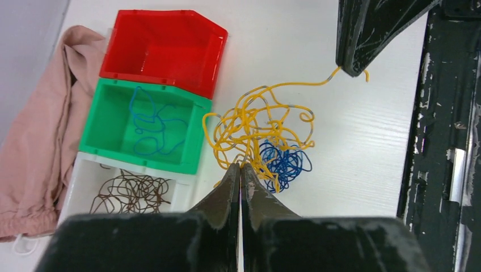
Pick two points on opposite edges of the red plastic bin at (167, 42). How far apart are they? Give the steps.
Actual span: about 18.3 cm
Edges: (111, 36), (220, 58)
Apparent span = sqrt((220 - 111)^2 + (58 - 36)^2) = 111 px
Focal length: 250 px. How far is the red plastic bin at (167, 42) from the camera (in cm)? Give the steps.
Depth = focal length * actual span / apparent span = 250 * 18.3 / 111 = 41.2 cm
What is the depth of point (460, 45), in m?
0.341
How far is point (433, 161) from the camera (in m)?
0.328
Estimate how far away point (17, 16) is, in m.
0.488
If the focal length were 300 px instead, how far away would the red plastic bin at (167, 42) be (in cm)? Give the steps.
Depth = focal length * actual span / apparent span = 300 * 18.3 / 111 = 49.5 cm
